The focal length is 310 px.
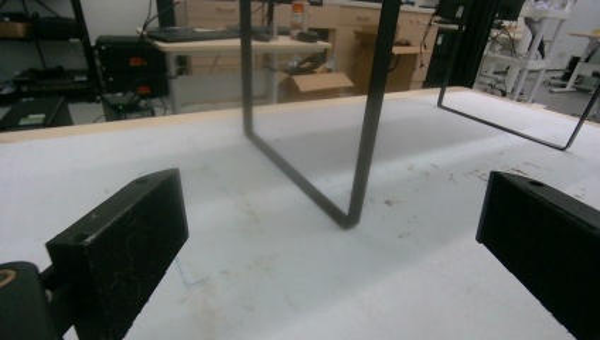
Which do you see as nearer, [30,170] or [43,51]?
[30,170]

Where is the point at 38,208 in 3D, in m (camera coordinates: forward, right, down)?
(0.224, -0.192, 0.028)

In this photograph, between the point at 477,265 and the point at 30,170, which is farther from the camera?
the point at 30,170

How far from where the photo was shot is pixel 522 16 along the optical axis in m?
2.345

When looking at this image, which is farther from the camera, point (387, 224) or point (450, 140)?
point (450, 140)

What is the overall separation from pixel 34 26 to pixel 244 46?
8.911 ft

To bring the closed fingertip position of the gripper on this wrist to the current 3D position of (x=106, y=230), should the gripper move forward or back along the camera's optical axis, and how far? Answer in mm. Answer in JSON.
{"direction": "back", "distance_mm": 54}

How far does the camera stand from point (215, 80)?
1683 millimetres

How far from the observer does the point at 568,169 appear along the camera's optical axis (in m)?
0.350

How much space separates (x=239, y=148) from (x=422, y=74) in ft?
10.989

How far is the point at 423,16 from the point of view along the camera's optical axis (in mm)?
2788

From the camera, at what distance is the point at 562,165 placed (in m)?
0.359

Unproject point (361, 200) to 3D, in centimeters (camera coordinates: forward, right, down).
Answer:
(21.7, 4.3, 2.1)

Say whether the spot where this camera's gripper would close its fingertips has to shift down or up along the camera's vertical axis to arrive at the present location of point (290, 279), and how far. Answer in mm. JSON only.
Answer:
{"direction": "down", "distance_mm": 58}

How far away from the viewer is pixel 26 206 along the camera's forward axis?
225 millimetres

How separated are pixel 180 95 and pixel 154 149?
1435mm

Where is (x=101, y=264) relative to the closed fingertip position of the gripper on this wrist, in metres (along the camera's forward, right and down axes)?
(-0.056, -0.047, 0.010)

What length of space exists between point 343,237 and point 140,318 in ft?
0.435

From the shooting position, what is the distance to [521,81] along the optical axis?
2.331 metres

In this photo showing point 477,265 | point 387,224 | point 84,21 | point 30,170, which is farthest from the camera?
point 84,21

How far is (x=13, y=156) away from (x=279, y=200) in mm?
257

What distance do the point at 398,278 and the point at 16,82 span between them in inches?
114.46

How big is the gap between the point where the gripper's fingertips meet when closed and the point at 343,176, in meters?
0.187

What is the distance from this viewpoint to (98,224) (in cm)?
6.0

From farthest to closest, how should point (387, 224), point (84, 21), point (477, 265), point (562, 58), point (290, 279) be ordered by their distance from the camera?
point (562, 58) > point (84, 21) > point (387, 224) > point (477, 265) > point (290, 279)

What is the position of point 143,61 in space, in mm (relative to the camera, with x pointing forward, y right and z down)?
(2336, -1200, -834)

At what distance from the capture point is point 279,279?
0.603 ft
